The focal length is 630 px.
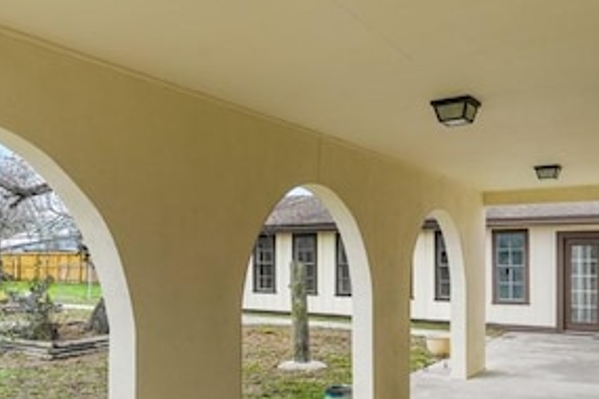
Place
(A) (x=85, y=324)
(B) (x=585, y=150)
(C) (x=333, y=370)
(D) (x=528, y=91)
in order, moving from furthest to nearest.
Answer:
(A) (x=85, y=324) > (C) (x=333, y=370) > (B) (x=585, y=150) > (D) (x=528, y=91)

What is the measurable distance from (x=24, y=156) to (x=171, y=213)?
0.89m

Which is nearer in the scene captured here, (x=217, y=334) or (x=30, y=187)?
(x=217, y=334)

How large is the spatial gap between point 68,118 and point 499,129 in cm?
349

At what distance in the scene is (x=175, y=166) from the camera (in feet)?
12.0

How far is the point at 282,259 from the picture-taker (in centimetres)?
1736

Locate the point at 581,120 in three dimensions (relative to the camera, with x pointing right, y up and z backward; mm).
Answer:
(2082, 552, -5050)

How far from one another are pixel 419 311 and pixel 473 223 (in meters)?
7.23

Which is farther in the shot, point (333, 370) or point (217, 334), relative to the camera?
point (333, 370)

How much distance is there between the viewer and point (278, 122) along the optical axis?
465 centimetres

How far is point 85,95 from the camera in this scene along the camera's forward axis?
10.4ft

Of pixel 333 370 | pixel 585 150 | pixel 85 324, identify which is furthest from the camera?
pixel 85 324

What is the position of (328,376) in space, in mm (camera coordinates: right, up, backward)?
(409, -2539, -8772)

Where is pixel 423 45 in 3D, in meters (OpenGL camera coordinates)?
(0.58, 0.72, -3.26)

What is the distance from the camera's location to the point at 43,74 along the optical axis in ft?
9.74

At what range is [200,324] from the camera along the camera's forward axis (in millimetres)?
3745

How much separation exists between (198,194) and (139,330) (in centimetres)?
93

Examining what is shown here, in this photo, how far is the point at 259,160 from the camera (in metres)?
4.42

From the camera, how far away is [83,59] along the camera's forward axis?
3180mm

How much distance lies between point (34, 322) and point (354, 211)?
7031 mm

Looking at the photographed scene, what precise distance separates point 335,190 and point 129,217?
2.42 metres

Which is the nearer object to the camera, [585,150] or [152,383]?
[152,383]

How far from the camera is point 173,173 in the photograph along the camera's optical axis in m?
3.65
